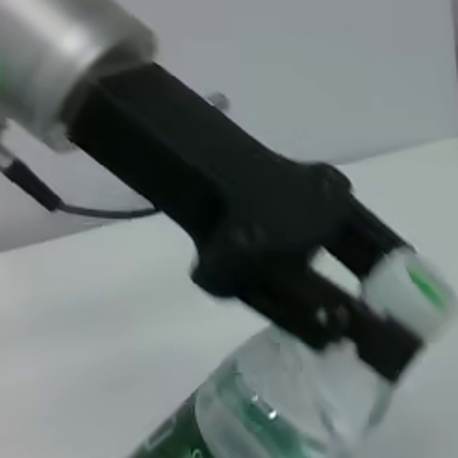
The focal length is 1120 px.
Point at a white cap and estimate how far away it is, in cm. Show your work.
Position in the image: (403, 290)
Opposite edges: (376, 267), (449, 321)
Size in the image = √((449 - 376)² + (321 - 267)²) = 91 px
Physical size ≈ 3.4 cm
Distance = focal length · physical size / size in the image = 1120 · 3.4 / 91 = 41.8 cm
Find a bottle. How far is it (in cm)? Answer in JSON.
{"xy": [280, 419], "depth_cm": 40.3}
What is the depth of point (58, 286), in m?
0.774
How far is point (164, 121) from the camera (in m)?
0.398
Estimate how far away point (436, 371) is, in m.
0.609
